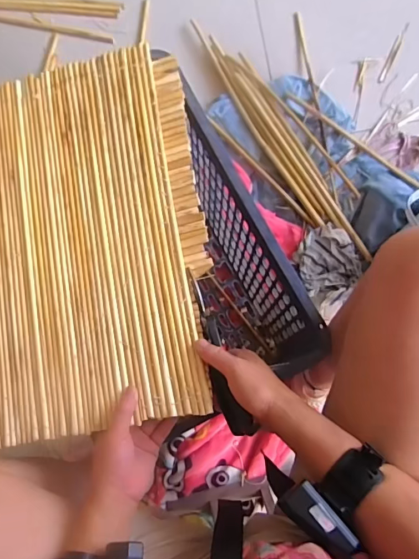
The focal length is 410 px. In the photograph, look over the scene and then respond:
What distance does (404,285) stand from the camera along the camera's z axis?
37.9 cm

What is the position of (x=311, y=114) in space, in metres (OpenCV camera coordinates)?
(0.204, -0.324, 0.943)

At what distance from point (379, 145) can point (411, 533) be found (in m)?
0.818

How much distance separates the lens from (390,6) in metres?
1.089

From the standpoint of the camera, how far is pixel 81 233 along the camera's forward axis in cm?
53.1

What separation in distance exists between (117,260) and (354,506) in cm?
36.8

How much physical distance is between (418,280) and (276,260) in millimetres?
223

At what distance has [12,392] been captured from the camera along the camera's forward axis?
47.3 centimetres

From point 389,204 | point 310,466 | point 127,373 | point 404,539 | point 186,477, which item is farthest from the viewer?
point 389,204

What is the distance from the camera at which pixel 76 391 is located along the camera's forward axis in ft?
1.520

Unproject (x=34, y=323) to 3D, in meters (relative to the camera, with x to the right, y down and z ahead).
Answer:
(-0.218, 0.058, 0.500)

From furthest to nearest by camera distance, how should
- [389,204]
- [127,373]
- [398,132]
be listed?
[398,132] → [389,204] → [127,373]

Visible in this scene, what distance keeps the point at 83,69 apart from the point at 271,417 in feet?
1.697

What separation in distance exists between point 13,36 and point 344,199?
2.651 feet

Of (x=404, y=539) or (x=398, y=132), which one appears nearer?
(x=404, y=539)

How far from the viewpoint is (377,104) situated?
981 millimetres

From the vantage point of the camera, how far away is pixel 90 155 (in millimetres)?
563

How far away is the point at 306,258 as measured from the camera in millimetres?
806

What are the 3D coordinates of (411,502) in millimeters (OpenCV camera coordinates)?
(171, 189, 334)

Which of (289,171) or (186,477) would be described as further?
(289,171)

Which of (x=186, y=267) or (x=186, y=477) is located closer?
(x=186, y=267)

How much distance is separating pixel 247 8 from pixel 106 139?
25.33 inches

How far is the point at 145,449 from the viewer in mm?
451
